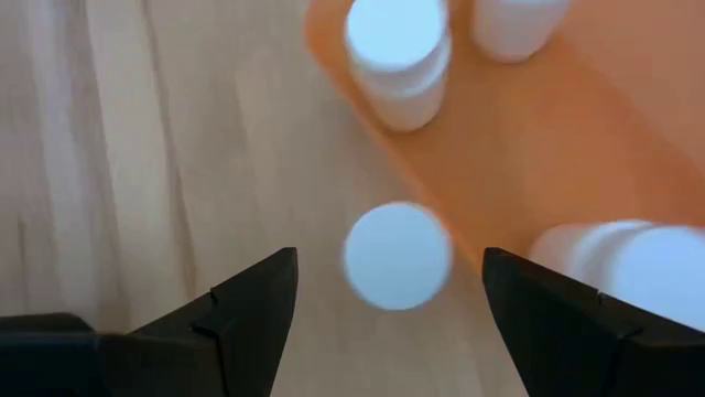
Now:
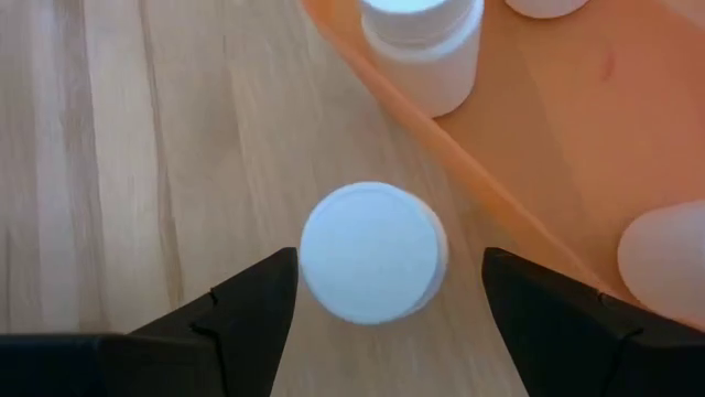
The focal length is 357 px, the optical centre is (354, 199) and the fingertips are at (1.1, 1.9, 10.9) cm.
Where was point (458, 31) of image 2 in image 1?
[428, 76]
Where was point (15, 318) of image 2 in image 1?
[34, 294]
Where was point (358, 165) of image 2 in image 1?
[344, 168]
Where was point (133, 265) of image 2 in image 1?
[148, 248]
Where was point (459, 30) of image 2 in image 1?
[428, 75]
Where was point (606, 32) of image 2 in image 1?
[550, 79]
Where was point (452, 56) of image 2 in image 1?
[420, 96]
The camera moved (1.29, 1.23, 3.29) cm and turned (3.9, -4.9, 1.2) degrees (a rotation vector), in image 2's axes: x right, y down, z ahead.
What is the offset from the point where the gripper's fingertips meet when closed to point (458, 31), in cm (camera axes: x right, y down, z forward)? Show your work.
Match in image 1: (428, 76)
Lens distortion: small
Corrected for the turn = (428, 76) rotated by (-3.9, 4.9, -1.2) degrees = (456, 99)
Disparity in y = 99 - 31 = 68 px
Pixels from centre = 99 - 199 = -100 px
Depth = (focal length * move down - pixels from centre * move ahead) / disparity = (357 * 1.23 - (-100) * 3.29) / 68 = (439.11 - (-329)) / 68 = 768.11 / 68 = 11.3 cm
Right of the camera = (x - centre x) * depth / focal length = (458 - 354) * 11.3 / 357 = 3.3 cm
Down from the camera = (y - centre y) * depth / focal length = (31 - 199) * 11.3 / 357 = -5.3 cm
Offset = (right, down, depth) - fingertips = (3.3, -5.3, 11.3) - (1.1, 1.9, 10.9) = (2.2, -7.2, 0.4) cm
Is that point where the fingertips would close? no
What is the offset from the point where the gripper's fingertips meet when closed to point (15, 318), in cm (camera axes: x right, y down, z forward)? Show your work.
Match in image 1: (34, 294)
Lens distortion: small
Corrected for the turn = (34, 294) rotated by (-3.9, 4.9, -1.2) degrees = (82, 319)
Disparity in x = 82 - 15 = 67 px
Pixels from centre = 82 - 354 = -272 px
Depth = (focal length * move right - pixels from centre * move ahead) / disparity = (357 * 1.29 - (-272) * 3.29) / 67 = (460.53 - (-894.88)) / 67 = 1355.41 / 67 = 20.2 cm
Right of the camera ~ -19.4 cm
Down from the camera ~ 6.8 cm
Offset = (right, down, depth) - fingertips = (-19.4, 6.8, 20.2) - (1.1, 1.9, 10.9) = (-20.5, 4.9, 9.3) cm
Is that point where the fingertips would close? no
